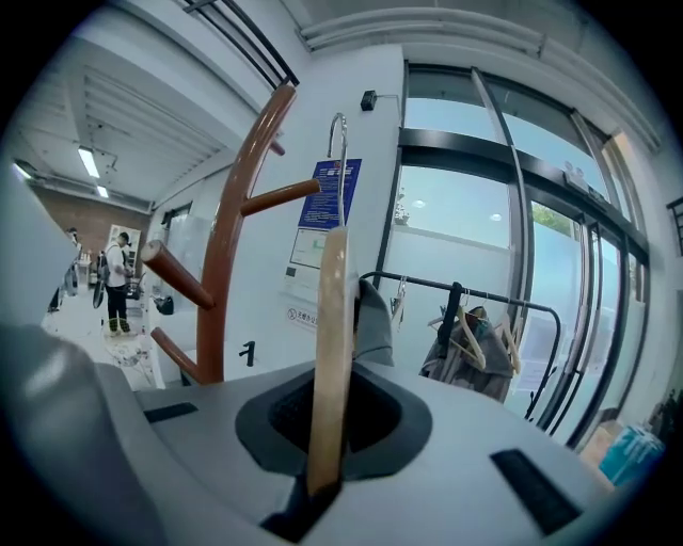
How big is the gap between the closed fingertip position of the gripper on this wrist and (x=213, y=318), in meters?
0.132

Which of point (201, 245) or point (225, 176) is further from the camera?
point (225, 176)

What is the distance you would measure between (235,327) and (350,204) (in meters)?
1.165

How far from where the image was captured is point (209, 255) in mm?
139

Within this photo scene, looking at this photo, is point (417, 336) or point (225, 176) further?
point (225, 176)

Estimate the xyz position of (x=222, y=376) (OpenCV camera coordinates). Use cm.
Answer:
(-14.5, 12.2, 15.2)

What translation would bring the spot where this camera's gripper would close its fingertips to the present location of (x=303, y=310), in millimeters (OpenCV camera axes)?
(-208, 139, 788)

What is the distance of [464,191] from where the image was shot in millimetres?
929

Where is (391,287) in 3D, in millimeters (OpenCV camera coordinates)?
(295, 61, 934)

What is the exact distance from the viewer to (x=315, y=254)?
848 mm

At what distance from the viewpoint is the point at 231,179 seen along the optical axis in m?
0.141

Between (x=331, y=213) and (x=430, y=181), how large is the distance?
0.835 metres

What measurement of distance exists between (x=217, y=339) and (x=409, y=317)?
0.958 meters

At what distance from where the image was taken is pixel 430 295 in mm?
889

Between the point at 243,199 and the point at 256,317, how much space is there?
3.366 ft

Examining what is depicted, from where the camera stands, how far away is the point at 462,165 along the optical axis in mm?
911

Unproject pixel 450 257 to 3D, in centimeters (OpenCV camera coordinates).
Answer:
(70.9, -12.8, 92.6)

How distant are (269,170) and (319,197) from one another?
622 millimetres

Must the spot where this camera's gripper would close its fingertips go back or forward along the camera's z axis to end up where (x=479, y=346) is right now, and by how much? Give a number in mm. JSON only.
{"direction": "forward", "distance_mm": 326}

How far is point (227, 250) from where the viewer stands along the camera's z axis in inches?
5.70

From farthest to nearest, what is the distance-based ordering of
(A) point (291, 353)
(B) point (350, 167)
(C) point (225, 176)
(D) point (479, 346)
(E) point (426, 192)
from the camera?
(C) point (225, 176)
(E) point (426, 192)
(A) point (291, 353)
(B) point (350, 167)
(D) point (479, 346)

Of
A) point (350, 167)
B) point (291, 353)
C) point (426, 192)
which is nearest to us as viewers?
point (350, 167)

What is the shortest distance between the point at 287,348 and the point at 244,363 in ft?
1.147

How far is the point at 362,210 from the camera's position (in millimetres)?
784

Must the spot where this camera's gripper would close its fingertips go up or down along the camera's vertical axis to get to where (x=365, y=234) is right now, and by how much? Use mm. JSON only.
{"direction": "up", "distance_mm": 265}

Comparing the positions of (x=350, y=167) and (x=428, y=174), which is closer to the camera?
(x=350, y=167)

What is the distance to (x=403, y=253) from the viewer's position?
1027 mm
